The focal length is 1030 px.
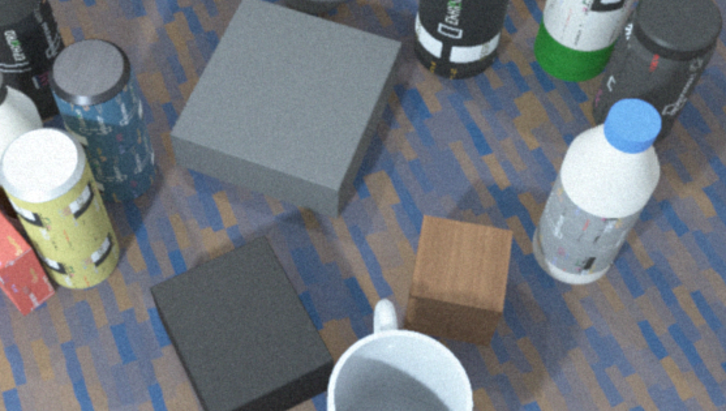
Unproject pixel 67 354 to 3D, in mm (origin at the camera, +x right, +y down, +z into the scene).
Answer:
(-203, 102, 696)

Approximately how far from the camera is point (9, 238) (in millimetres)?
655

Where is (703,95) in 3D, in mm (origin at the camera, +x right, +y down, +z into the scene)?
(265, -86, 822)

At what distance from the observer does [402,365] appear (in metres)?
0.640

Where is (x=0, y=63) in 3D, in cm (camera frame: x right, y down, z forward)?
(-26.0, -10.2, 72.3)

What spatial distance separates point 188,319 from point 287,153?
0.477 ft

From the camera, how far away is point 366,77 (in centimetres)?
76.5

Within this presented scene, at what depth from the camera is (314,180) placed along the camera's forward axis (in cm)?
72.0

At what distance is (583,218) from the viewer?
662mm

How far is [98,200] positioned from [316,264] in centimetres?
16.5

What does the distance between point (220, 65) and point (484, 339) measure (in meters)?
0.278

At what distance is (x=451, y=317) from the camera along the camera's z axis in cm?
68.2

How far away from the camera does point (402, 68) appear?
824 millimetres

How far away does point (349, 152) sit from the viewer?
0.733m

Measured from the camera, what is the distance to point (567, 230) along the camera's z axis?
2.243ft
